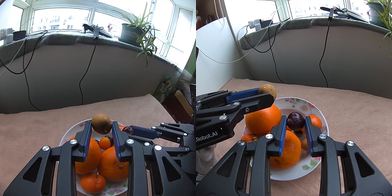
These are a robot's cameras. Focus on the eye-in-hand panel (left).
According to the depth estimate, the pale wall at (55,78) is 13.0 in from the camera.
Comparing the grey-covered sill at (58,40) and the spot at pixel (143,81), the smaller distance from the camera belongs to the grey-covered sill at (58,40).
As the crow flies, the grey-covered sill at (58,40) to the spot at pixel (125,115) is 13.3 in.
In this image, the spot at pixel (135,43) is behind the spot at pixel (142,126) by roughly 5.4 in.
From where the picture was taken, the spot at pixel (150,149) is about 2.6 in away.
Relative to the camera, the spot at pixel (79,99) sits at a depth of 17.6 in.
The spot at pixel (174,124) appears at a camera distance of 5.1 in.
